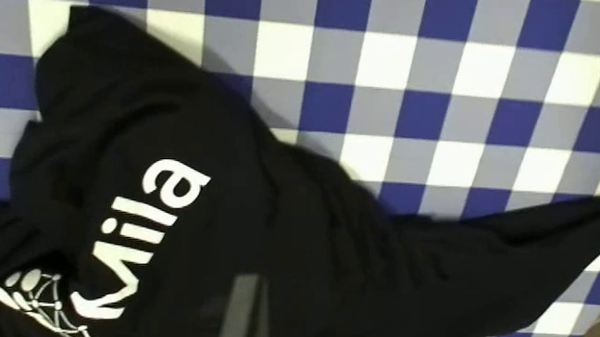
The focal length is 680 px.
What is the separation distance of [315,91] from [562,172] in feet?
0.786

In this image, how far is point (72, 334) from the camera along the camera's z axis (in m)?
0.550

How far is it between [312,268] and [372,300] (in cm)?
7.3

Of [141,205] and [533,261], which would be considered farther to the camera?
[533,261]

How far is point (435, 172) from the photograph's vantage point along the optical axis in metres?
0.593

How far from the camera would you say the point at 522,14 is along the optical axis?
0.527 meters

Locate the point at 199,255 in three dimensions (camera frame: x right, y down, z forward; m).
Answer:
(-0.080, 0.070, 0.539)

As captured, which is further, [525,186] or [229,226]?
[525,186]

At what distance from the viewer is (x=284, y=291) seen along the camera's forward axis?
1.875 feet

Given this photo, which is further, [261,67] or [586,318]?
[586,318]

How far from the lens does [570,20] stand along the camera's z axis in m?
0.534

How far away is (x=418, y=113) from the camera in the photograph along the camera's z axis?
22.14 inches

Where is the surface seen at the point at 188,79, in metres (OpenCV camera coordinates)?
(-0.081, -0.064, 0.504)

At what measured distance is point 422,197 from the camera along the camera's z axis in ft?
1.985

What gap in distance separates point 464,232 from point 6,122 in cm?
39.0

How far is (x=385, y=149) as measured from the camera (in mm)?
577

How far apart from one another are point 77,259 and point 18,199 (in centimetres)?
6.8
